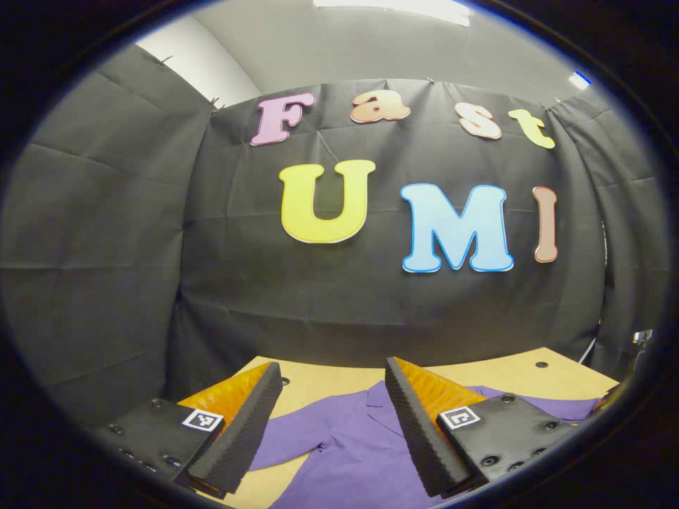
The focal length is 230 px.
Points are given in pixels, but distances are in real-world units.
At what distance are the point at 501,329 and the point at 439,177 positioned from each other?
0.466 meters

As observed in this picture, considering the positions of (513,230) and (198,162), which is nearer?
(513,230)

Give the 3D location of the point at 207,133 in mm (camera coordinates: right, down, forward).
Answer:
(-549, -588, 705)

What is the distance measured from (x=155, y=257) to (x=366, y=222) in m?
0.645

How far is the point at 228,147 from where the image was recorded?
66.2 centimetres

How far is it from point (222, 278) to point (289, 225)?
27.3 cm

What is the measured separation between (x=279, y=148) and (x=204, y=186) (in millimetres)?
306

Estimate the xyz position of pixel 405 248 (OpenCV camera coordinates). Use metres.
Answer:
(0.150, -0.016, 0.495)

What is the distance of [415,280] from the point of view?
19.10 inches

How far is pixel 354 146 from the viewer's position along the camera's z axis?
558 millimetres

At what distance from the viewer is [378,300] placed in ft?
1.641

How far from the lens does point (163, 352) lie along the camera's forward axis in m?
0.530

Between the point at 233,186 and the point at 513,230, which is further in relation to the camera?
the point at 233,186

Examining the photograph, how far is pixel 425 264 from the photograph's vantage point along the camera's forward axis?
18.80 inches

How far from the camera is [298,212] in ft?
1.828

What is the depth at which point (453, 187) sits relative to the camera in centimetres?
48.4

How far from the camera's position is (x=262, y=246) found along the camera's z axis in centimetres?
57.3

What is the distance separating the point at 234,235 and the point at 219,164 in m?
0.326

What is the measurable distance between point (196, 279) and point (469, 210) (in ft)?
2.646

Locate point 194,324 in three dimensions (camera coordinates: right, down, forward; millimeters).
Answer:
(-485, 267, 614)
